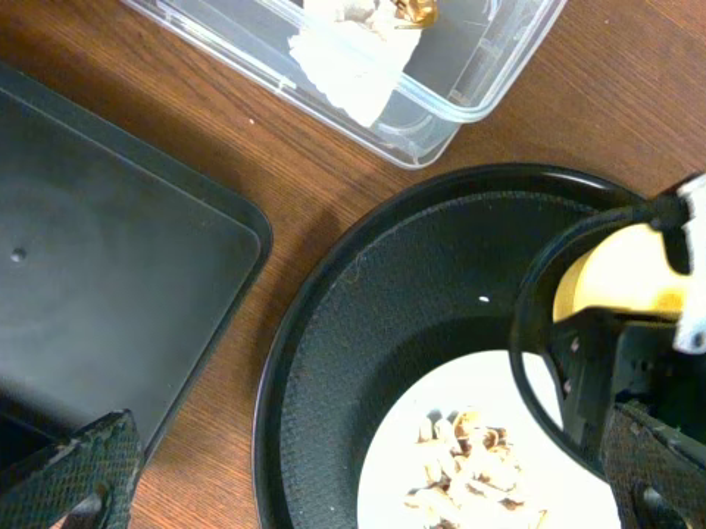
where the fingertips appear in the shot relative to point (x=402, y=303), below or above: below
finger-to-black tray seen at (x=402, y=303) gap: 9.0 in
